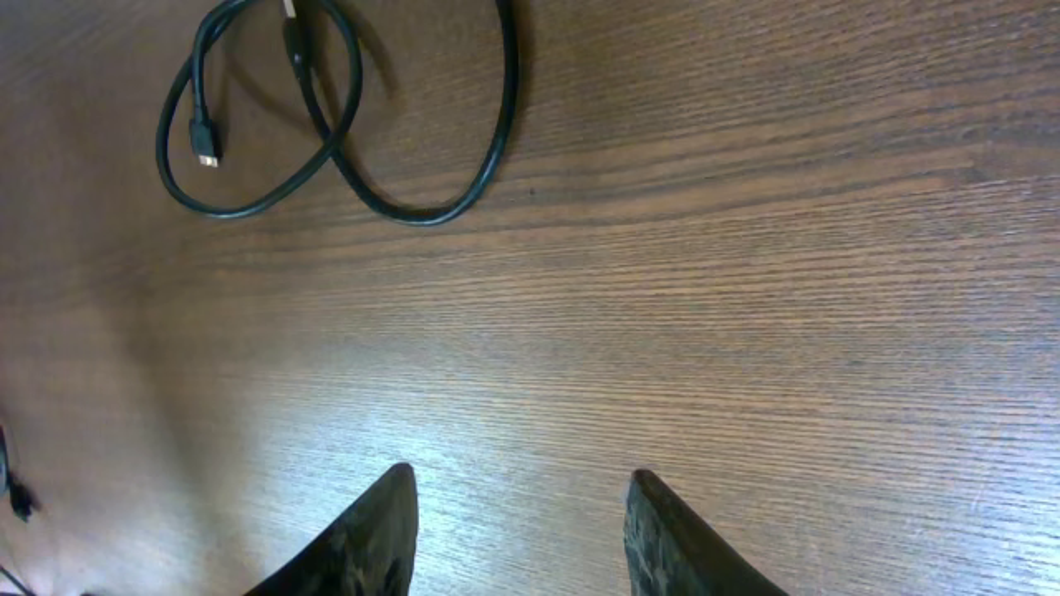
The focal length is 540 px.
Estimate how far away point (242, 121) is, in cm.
30.7
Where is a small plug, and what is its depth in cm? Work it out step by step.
Location: (204, 133)
Opposite edges: (202, 119), (207, 165)
Span in the image = sqrt((207 - 202)^2 + (165 - 119)^2) = 46 px
Actual span ≈ 2.6 cm
Distance = focal length * actual span / span in the image = 540 * 2.6 / 46 = 30.5 cm
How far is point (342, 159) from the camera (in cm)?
26.7
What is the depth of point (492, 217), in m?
0.234
